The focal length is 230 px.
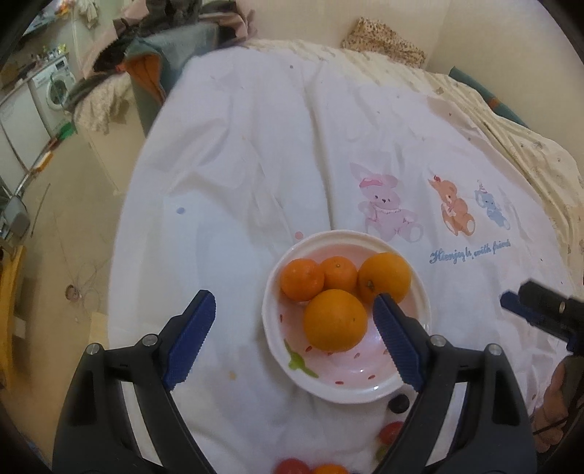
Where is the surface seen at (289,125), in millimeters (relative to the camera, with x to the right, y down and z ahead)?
(-7, -200, 381)

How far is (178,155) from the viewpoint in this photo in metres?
0.263

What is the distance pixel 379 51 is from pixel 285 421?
1757 mm

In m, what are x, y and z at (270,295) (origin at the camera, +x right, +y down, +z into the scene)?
(-0.022, 0.060, 0.216)

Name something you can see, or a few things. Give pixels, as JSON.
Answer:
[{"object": "washing machine", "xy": [54, 87]}]

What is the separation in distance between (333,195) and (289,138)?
0.444 feet

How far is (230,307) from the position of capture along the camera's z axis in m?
0.207

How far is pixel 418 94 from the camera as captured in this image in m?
0.631

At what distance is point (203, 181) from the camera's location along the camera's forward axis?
0.265 metres

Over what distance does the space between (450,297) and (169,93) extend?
526mm

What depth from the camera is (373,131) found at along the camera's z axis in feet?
1.424

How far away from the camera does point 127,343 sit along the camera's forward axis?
7.08 inches

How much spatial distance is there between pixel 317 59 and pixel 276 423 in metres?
0.913

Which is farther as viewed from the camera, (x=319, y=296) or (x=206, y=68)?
(x=206, y=68)

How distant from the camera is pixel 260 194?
294 millimetres

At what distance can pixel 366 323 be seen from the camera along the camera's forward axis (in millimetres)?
196

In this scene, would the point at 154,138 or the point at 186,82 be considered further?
the point at 186,82

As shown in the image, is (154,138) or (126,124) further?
(126,124)
